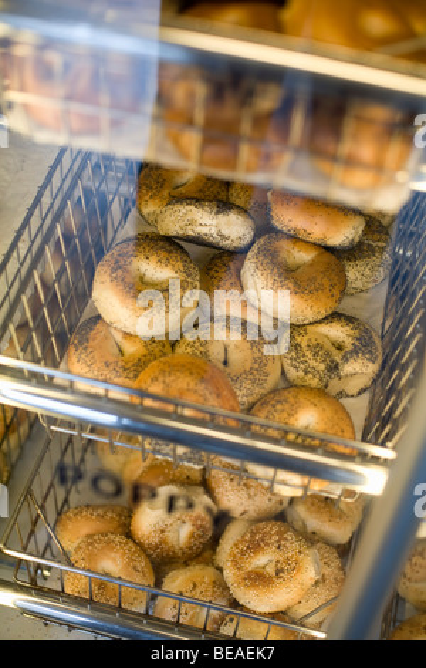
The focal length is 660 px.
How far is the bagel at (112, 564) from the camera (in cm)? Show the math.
Edges: (71, 558), (154, 581)
Real size ≈ 14.0 cm
Size in pixels = sqrt((154 - 71)^2 + (581 - 558)^2) = 86 px
Depth = focal length * real size / size in pixels = 660 * 14.0 / 86 = 107.4 cm
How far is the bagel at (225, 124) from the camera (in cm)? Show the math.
Edges: (158, 106), (292, 106)
Real size ≈ 11.1 cm
Size in pixels = 292 - 158 = 134 px
Depth = focal length * real size / size in pixels = 660 * 11.1 / 134 = 54.7 cm
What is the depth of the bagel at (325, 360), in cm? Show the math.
Edges: (281, 357), (381, 357)
Real size ≈ 15.7 cm
Size in pixels = 381 - 281 = 100 px
Depth = focal length * real size / size in pixels = 660 * 15.7 / 100 = 103.6 cm
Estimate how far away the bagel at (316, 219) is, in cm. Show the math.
Edges: (268, 209), (362, 235)
Real size ≈ 15.4 cm
Size in pixels = sqrt((362 - 268)^2 + (235 - 209)^2) = 98 px
Depth = focal length * real size / size in pixels = 660 * 15.4 / 98 = 103.7 cm
